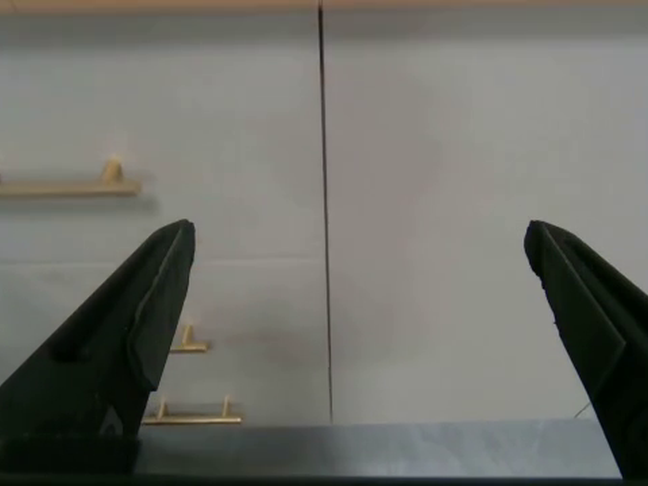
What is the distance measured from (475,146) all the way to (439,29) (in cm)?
11.0

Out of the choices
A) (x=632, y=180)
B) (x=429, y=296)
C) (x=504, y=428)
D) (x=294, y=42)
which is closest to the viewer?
(x=294, y=42)

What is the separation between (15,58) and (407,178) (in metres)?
0.287

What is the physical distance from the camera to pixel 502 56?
0.282 m

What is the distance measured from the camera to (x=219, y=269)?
1.536 feet

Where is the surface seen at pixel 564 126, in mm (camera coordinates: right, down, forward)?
(183, -89, 331)

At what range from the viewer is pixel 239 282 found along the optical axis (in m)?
0.490

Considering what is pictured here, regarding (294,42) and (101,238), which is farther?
(101,238)

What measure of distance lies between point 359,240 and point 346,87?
178 mm

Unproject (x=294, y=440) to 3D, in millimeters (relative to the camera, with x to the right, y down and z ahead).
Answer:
(-54, 366, 816)

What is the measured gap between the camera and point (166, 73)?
0.286 m

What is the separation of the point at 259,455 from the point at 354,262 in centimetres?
51.7

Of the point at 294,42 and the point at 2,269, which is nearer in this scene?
the point at 294,42

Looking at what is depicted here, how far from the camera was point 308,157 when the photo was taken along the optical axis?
1.156ft

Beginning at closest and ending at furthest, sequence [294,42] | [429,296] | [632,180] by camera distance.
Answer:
[294,42] → [632,180] → [429,296]

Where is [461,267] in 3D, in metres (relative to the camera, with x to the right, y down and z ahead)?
(0.154, 0.028, 0.493)

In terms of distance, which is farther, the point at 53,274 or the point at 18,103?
the point at 53,274

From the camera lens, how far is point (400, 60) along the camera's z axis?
0.933ft

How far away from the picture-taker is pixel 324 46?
27.6cm

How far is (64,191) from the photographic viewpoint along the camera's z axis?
341 millimetres

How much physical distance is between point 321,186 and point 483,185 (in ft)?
0.471

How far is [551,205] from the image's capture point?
16.18 inches

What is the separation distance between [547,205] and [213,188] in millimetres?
306
